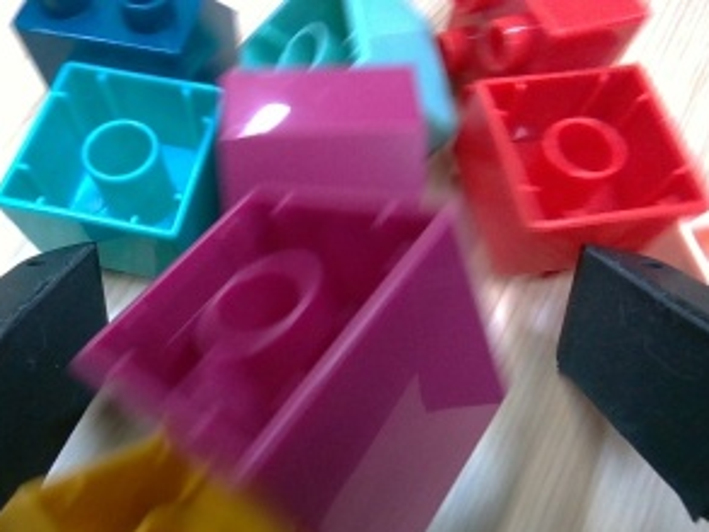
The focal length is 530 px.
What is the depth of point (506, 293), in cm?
10.4
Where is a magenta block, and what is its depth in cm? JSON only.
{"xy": [323, 126], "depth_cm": 7.3}
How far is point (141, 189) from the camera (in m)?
0.084
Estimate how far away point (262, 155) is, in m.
0.075
